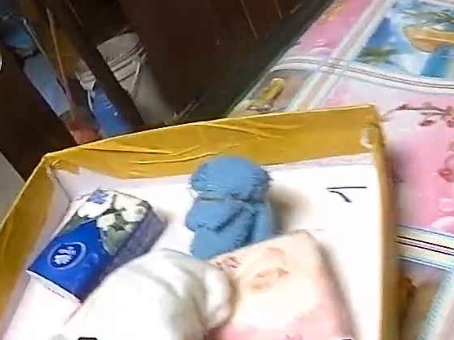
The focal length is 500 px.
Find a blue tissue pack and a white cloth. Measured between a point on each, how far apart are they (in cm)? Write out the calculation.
Blue tissue pack: pixel (113, 227), depth: about 28.8 cm
White cloth: pixel (154, 308), depth: about 19.4 cm
Offset across the image: about 4.6 cm
Depth offset = 28.8 - 19.4 = 9.4 cm
Total distance = sqrt(offset across the image^2 + depth offset^2) = sqrt(4.6^2 + 9.4^2) = 10.5 cm
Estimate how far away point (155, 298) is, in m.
0.20
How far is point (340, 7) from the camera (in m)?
0.44
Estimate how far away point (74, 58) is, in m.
2.04
